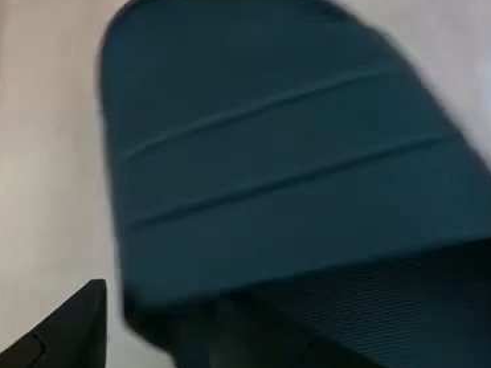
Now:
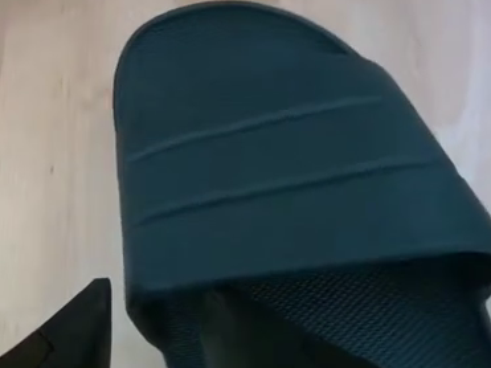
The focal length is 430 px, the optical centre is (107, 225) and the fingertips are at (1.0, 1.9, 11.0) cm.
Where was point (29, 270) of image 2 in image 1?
[43, 234]
